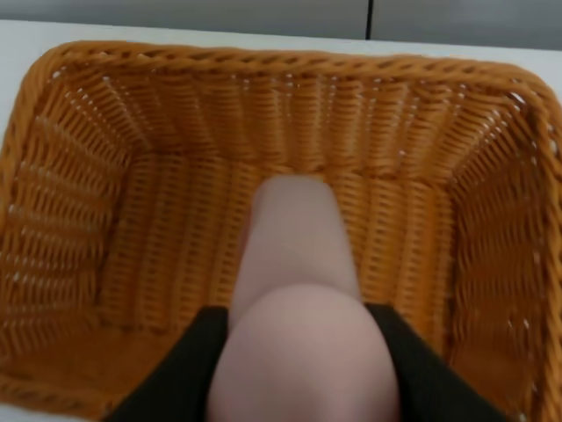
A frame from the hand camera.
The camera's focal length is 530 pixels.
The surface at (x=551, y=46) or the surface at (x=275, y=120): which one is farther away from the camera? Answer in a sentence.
Depth comparison of the surface at (x=551, y=46) and the surface at (x=275, y=120): the farther is the surface at (x=551, y=46).
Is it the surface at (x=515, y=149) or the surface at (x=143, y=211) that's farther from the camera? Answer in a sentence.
Checking the surface at (x=515, y=149) against the surface at (x=143, y=211), the farther from the camera turns out to be the surface at (x=143, y=211).
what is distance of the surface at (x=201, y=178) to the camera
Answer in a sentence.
The camera is separated from the surface at (x=201, y=178) by 0.348 meters.
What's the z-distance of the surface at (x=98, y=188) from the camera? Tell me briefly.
The depth of the surface at (x=98, y=188) is 0.337 meters.
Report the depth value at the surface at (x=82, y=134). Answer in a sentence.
The distance between the lens and the surface at (x=82, y=134) is 0.322 meters.
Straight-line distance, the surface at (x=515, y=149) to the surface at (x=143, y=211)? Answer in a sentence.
The surface at (x=515, y=149) and the surface at (x=143, y=211) sit about 0.225 meters from each other.
